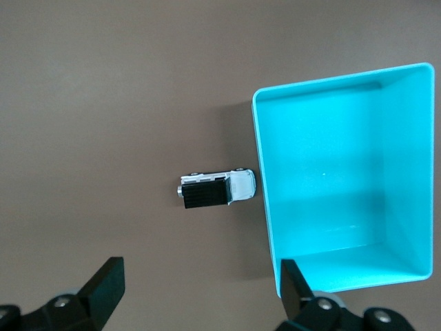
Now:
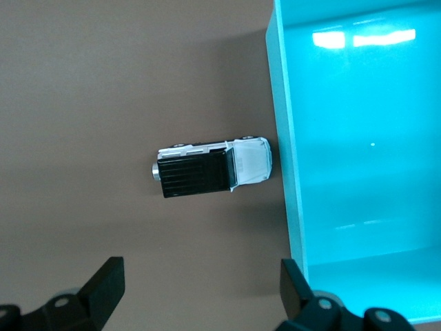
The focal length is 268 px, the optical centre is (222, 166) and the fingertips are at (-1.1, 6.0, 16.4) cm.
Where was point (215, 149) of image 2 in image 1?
[218, 178]
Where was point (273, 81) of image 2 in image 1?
[255, 134]
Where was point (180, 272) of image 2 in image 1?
[191, 261]
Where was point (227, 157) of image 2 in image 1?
[225, 183]
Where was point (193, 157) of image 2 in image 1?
[205, 183]
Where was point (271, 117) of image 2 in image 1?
[255, 156]
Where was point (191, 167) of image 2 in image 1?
[203, 189]
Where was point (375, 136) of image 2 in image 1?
[325, 169]
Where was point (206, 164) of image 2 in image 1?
[213, 187]
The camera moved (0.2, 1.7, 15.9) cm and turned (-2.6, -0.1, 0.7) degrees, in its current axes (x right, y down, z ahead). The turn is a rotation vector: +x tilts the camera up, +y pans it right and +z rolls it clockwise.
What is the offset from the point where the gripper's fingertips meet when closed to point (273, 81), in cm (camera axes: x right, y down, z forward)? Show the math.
In image 1: (255, 134)
Lens distortion: small
Corrected for the turn = (255, 134) rotated by (2.6, 0.1, -0.7) degrees = (255, 121)
Disparity in y = 121 - 81 = 40 px
Pixels from centre = 121 - 166 = -45 px
Depth = (focal length * move down - pixels from centre * move ahead) / disparity = (268 * 1.7 - (-45) * 15.9) / 40 = (455.6 - (-715.5)) / 40 = 1171.1 / 40 = 29.3 cm
Right of the camera = (x - centre x) * depth / focal length = (273 - 222) * 29.3 / 268 = 5.6 cm
Down from the camera = (y - centre y) * depth / focal length = (81 - 166) * 29.3 / 268 = -9.3 cm
From the fingertips = (right, down, depth) - fingertips = (5.6, -9.3, 29.3) - (-1.1, 6.0, 16.4) = (6.7, -15.3, 12.9) cm
Would the fingertips close on that exact spot? no
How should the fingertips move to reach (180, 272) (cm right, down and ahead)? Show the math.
In image 1: (191, 261)
Lens distortion: small
Corrected for the turn = (191, 261) rotated by (2.6, 0.1, -0.7) degrees = (193, 248)
Disparity in y = 248 - 272 = -24 px
Pixels from centre = 248 - 166 = 82 px
Depth = (focal length * move down - pixels from centre * move ahead) / disparity = (268 * 1.7 - 82 * 15.9) / (-24) = (455.6 - 1303.8) / (-24) = -848.2 / (-24) = 35.3 cm
Right of the camera = (x - centre x) * depth / focal length = (180 - 222) * 35.3 / 268 = -5.5 cm
Down from the camera = (y - centre y) * depth / focal length = (272 - 166) * 35.3 / 268 = 14.0 cm
From the fingertips = (right, down, depth) - fingertips = (-5.5, 14.0, 35.3) - (-1.1, 6.0, 16.4) = (-4.4, 8.0, 18.9) cm
Would the fingertips close on that exact spot? no
